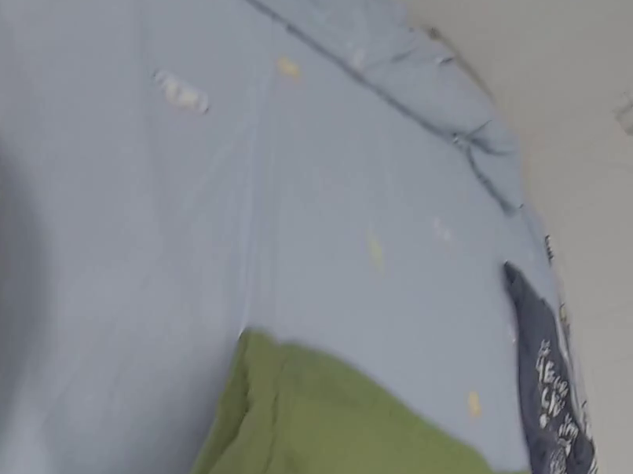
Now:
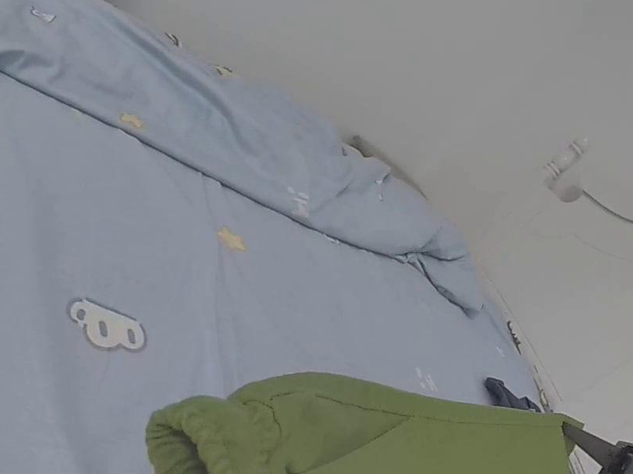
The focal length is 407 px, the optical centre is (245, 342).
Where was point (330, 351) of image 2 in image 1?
[357, 170]
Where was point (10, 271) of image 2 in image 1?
[115, 44]
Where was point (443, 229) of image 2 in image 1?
[494, 122]
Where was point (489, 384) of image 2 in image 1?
[507, 269]
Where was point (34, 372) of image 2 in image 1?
[127, 104]
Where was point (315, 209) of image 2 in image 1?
[369, 66]
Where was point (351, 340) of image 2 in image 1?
[379, 172]
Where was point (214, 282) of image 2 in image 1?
[268, 90]
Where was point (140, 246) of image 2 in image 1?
[213, 51]
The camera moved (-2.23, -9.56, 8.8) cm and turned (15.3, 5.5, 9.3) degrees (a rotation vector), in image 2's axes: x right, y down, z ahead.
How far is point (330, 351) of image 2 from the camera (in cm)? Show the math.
Match in image 1: (357, 170)
Lens distortion: too large to triangulate
Estimated depth ≈ 38.5 cm
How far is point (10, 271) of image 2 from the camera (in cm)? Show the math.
Match in image 1: (115, 44)
Lens distortion: too large to triangulate
Estimated depth ≈ 22.0 cm
